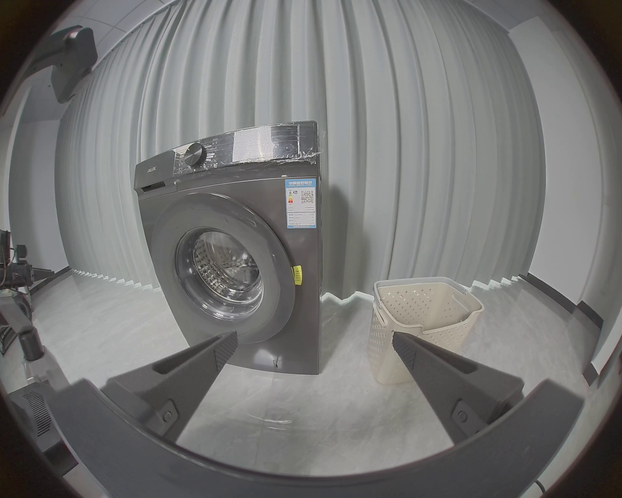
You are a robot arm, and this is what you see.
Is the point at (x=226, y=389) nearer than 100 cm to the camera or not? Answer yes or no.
yes
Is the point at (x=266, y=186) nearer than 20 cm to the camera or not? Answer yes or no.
no
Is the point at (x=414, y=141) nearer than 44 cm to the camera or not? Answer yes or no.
no
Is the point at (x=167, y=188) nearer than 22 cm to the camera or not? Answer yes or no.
no
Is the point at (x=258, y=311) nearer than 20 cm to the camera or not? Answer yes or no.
no
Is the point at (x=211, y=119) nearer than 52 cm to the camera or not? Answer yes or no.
no
